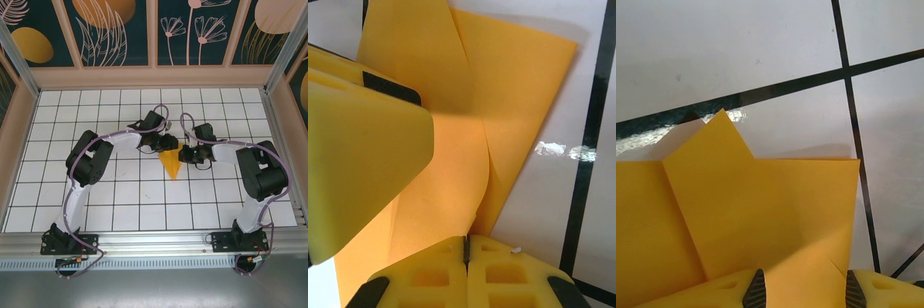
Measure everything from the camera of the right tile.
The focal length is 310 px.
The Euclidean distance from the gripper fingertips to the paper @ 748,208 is 0.029 m.
